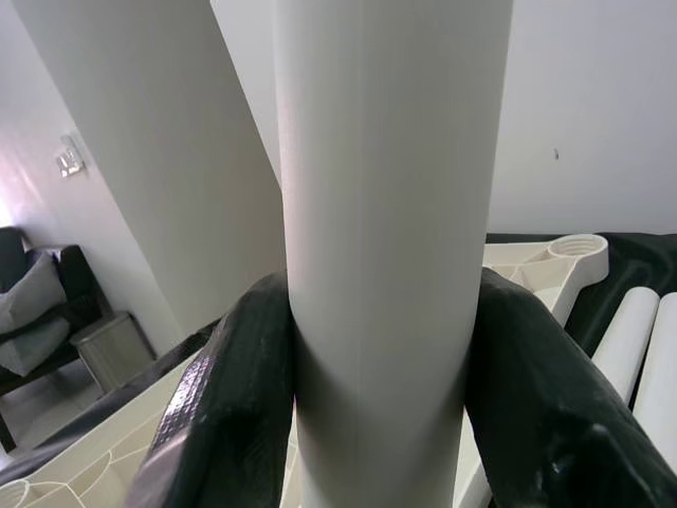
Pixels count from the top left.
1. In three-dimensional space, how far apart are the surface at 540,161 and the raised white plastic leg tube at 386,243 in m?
around 0.521 metres
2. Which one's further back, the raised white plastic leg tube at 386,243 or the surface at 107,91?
the surface at 107,91
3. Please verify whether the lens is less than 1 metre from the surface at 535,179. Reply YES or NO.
YES
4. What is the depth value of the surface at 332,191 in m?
around 0.063 metres
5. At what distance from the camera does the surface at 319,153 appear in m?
around 0.063 metres
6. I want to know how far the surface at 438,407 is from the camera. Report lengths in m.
around 0.071 metres
